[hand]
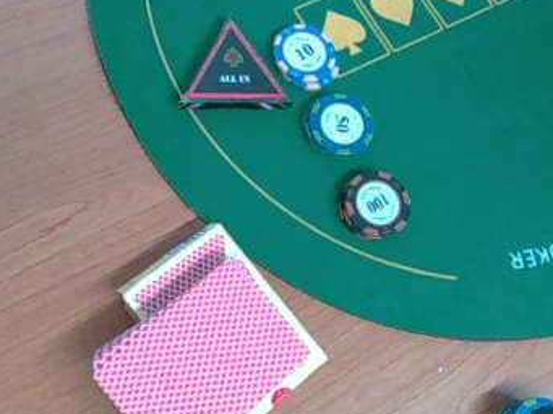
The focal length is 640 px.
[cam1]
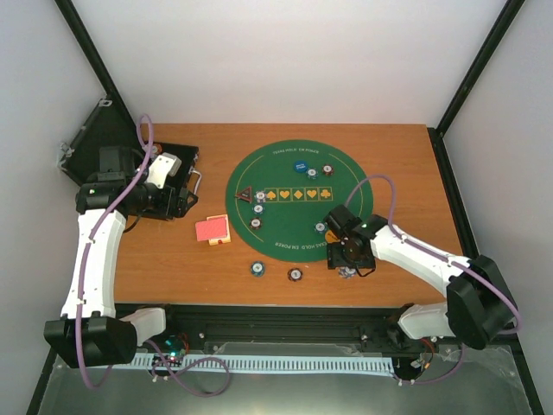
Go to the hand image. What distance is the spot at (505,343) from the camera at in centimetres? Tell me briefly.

That's 37.9 centimeters.

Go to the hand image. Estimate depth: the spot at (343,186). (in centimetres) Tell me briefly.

Estimated at 38.3 centimeters.

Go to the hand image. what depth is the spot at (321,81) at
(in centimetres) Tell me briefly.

Depth: 39.8 centimeters.

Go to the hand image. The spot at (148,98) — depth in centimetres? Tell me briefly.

About 37.2 centimeters.

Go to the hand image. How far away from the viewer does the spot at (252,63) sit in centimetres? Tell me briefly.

It's 38.3 centimeters away.

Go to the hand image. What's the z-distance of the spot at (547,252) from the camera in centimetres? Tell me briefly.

40.2 centimeters, roughly.

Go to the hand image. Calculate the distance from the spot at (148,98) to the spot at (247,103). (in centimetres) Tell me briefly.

About 5.9 centimeters, straight-line.

